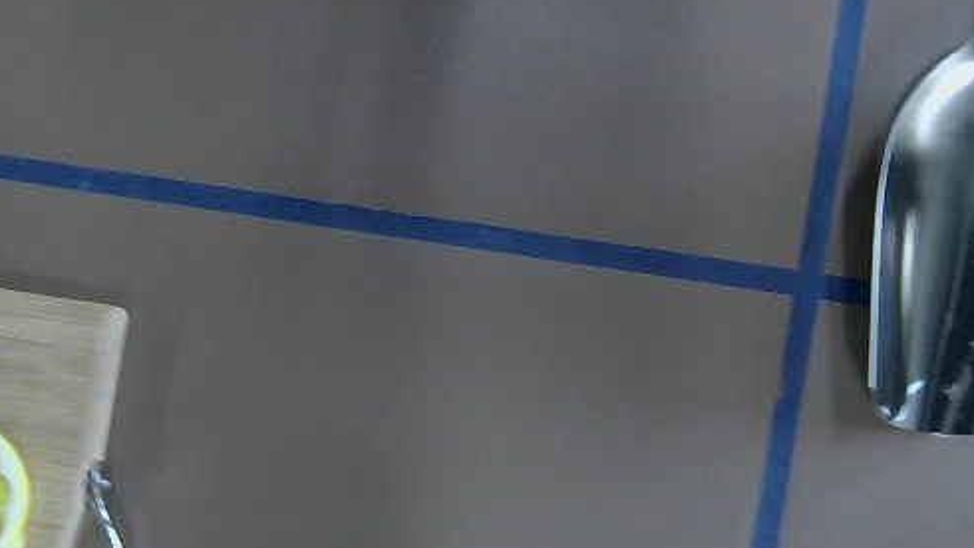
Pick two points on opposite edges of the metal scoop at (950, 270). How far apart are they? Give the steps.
Physical span ≈ 13.7 cm
Edge pixels: (950, 56), (950, 433)
Span in pixels = 433 - 56 = 377 px
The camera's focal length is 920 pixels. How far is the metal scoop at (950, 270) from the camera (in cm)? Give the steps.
Distance = focal length × physical span / span in pixels = 920 × 13.7 / 377 = 33.4 cm
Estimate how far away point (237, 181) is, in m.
0.37
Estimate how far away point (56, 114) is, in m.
0.37
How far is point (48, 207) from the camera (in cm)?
37.1
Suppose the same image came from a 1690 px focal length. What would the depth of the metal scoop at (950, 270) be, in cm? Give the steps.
Distance = focal length × physical span / span in pixels = 1690 × 13.7 / 377 = 61.4 cm
